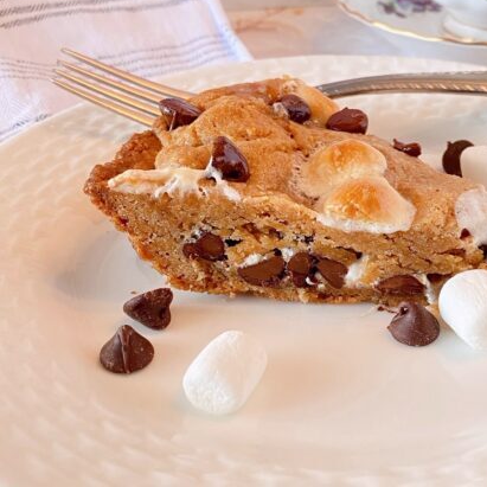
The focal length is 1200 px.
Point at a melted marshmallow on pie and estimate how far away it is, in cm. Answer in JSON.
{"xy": [366, 207], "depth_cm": 22.3}
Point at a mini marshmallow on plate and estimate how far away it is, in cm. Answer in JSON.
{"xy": [225, 373], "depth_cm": 20.3}
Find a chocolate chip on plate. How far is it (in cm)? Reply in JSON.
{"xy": [126, 351], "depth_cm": 21.1}
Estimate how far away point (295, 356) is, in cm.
21.7
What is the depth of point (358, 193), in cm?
22.3
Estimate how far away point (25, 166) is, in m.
0.252
